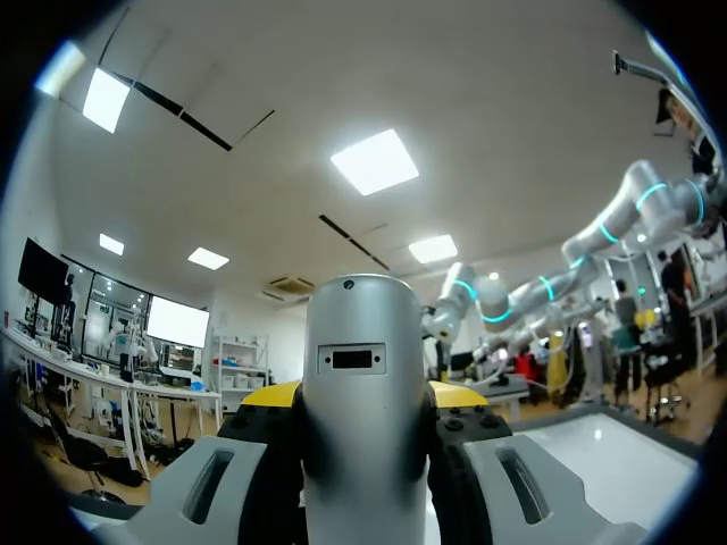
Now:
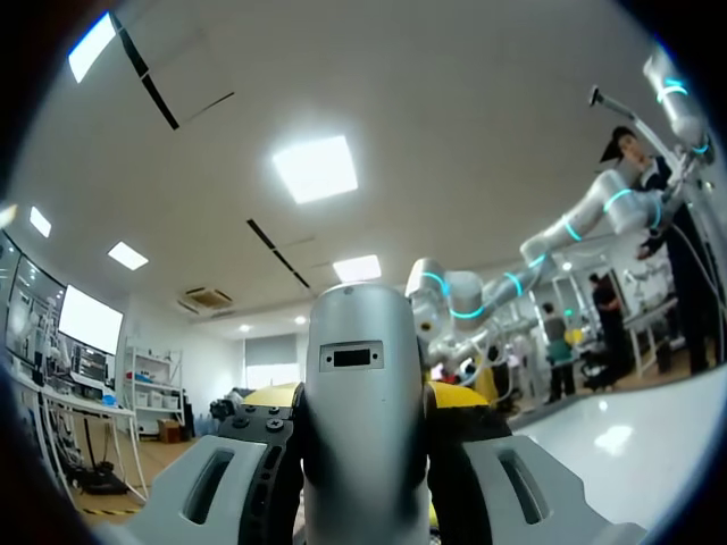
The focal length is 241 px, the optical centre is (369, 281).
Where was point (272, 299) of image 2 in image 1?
hidden
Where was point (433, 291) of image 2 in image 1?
[457, 299]
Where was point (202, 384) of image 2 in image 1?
[289, 364]
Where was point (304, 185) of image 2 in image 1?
[367, 179]
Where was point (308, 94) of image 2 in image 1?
[346, 98]
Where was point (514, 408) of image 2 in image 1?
[582, 392]
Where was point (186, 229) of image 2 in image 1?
[262, 230]
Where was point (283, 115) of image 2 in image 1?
[329, 120]
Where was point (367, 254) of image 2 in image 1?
[441, 235]
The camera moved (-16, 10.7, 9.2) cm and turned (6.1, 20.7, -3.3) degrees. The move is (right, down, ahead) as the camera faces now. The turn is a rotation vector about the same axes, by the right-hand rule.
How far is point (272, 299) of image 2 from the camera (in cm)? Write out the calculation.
Same point in image 1: hidden, so can't triangulate
Depth ≈ 393.6 cm
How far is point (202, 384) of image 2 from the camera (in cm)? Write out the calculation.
Same point in image 1: (289, 364)
Lens distortion: too large to triangulate
Depth ≈ 380.5 cm
